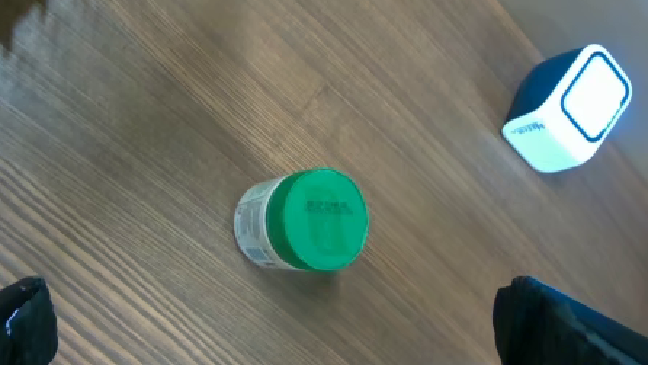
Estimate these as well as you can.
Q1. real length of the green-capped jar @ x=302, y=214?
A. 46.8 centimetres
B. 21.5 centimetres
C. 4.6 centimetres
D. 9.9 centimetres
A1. D

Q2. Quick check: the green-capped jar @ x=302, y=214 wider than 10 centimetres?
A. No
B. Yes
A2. A

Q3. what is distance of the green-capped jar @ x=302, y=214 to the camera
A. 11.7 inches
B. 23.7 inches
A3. A

